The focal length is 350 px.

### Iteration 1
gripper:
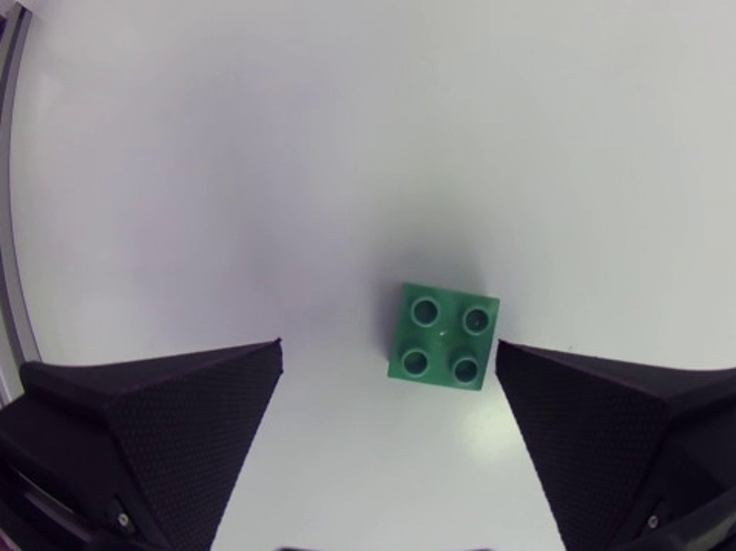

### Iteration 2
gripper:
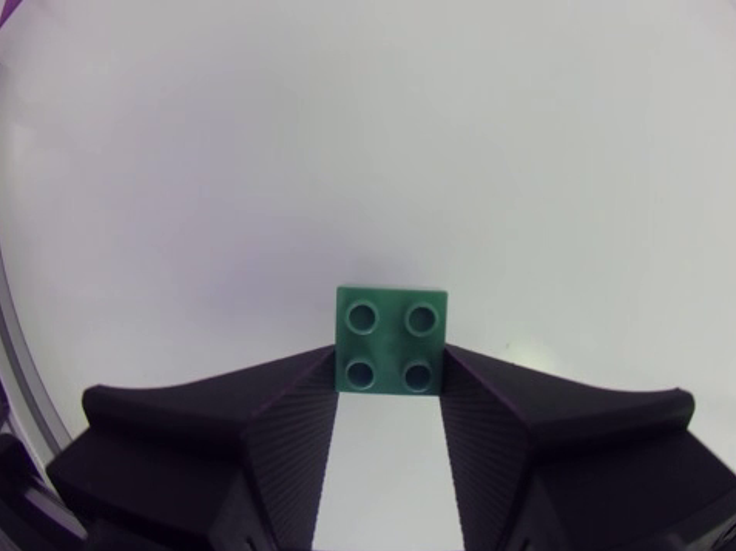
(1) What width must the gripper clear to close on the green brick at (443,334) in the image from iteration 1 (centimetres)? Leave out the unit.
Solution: 3.3
